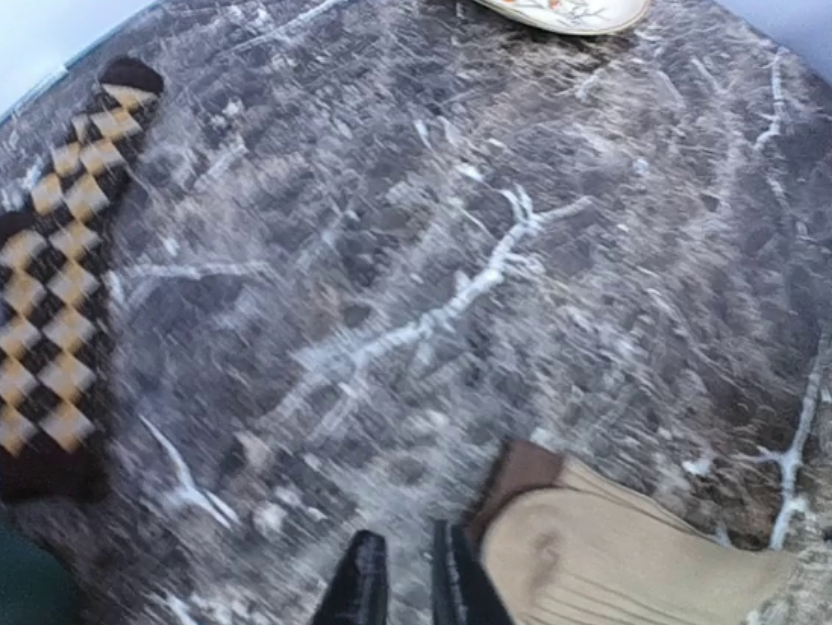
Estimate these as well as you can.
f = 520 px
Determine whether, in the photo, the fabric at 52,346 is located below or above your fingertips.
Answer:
Above
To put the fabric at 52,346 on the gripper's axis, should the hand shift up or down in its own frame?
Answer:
Down
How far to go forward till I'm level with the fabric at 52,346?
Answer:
14.5 cm
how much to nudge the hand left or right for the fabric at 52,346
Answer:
Left 19.5 cm
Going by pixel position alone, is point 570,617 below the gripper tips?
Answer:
Yes
